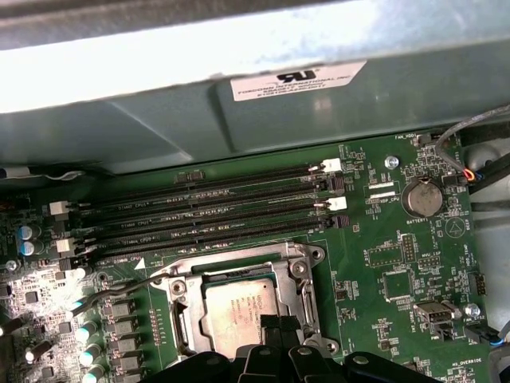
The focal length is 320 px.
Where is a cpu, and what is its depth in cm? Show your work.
Location: (238, 312)
Opposite edges: (206, 324), (277, 311)
Span in pixels = √((277 - 206)² + (324 - 311)²) = 72 px
Real span ≈ 4.1 cm
Depth = focal length · real span / span in pixels = 320 · 4.1 / 72 = 18.2 cm
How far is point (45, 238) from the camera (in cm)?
18.2
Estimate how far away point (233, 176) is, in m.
0.182
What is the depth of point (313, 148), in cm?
17.8
